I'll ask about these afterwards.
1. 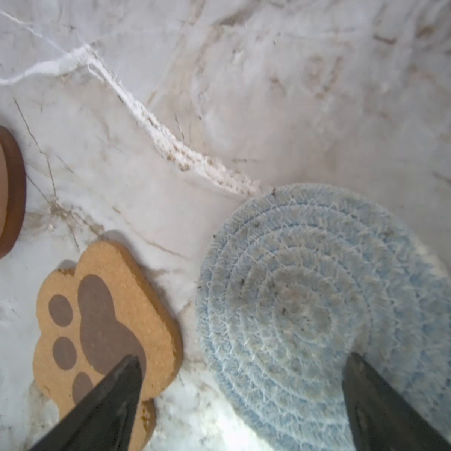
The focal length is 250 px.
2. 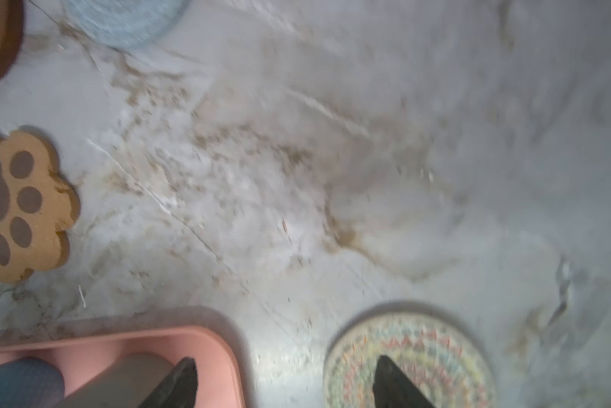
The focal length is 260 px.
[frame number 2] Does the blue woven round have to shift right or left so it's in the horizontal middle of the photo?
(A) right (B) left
A
